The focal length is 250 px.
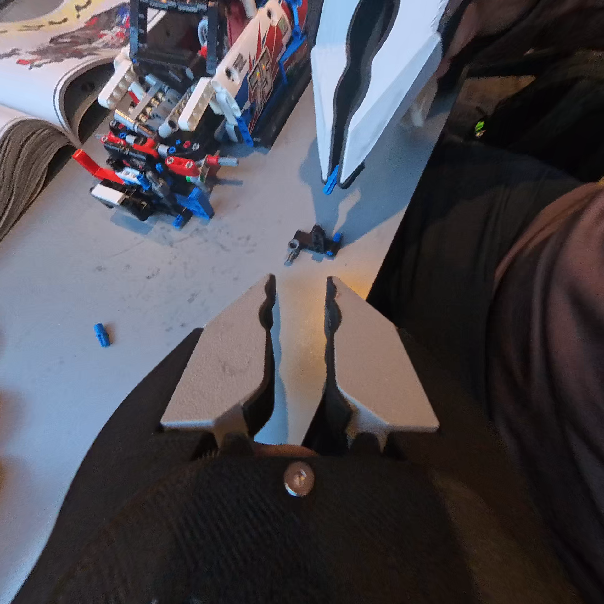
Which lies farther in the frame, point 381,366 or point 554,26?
point 554,26

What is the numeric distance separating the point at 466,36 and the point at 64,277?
298mm

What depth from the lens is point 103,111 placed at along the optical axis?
0.808ft

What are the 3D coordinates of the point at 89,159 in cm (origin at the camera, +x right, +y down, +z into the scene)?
(-17.0, -11.4, 20.3)

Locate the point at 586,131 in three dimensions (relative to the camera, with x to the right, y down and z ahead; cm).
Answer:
(63.0, -37.7, 56.1)

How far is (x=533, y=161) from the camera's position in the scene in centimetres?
28.2

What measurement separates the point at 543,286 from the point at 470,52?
17.3cm

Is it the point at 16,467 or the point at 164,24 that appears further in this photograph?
the point at 164,24

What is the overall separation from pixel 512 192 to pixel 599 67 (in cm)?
53.9

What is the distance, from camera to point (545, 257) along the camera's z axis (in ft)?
0.642

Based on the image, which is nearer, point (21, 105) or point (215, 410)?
point (215, 410)

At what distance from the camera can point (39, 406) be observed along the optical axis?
0.524 feet

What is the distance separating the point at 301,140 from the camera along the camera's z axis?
0.208 m

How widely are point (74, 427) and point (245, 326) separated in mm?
147

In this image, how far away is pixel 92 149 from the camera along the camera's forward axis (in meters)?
0.231

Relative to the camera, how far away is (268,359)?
8.2cm

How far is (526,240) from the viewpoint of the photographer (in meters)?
0.238

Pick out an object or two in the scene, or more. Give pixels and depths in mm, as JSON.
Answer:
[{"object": "loose blue pin", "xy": [102, 334], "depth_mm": 165}, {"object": "open instruction booklet", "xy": [36, 81], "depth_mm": 213}]
